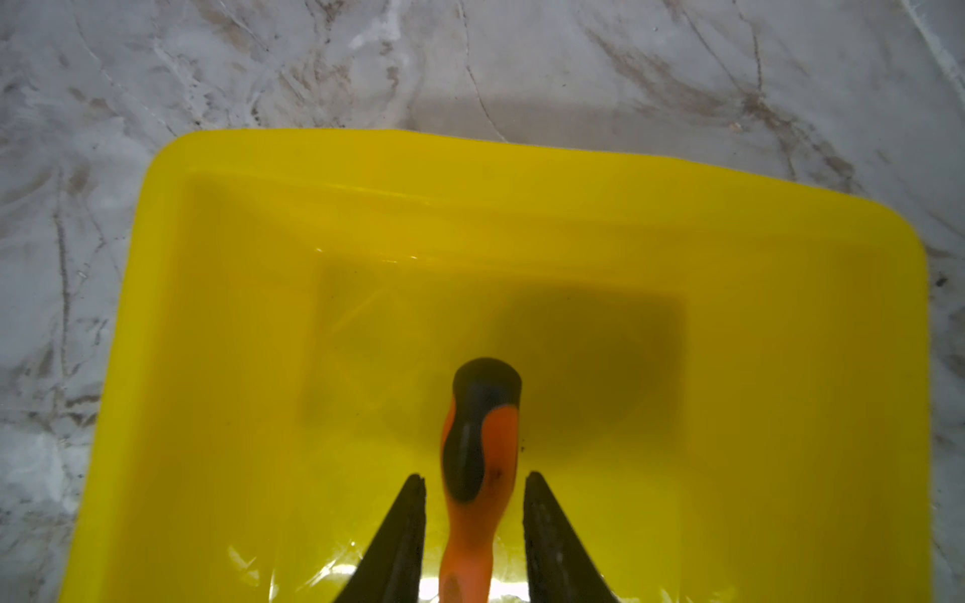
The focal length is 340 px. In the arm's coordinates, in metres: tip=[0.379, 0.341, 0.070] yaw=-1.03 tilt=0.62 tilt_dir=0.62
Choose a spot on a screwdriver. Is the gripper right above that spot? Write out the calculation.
Screwdriver: at (483, 427)
Spot straight below the gripper: (471, 490)
Error right in the image ~ 0.003 m
Error up in the image ~ 0.019 m
Image right, in the arm's axes = (cos(yaw), sin(yaw)) = (cos(-1.03), sin(-1.03)) = (0.515, -0.857)
Image up, in the arm's axes = (-sin(yaw), cos(yaw)) = (0.857, 0.515)
Move = error right * image right + error up * image up = 0.003 * (0.515, -0.857) + 0.019 * (0.857, 0.515) = (0.018, 0.007) m
Target = tip + move = (0.379, 0.341) + (0.018, 0.007) = (0.397, 0.348) m
Distance to move = sqrt(0.018**2 + 0.007**2) = 0.019 m
Lined up (within 0.02 m)? 0.019 < 0.02, so yes
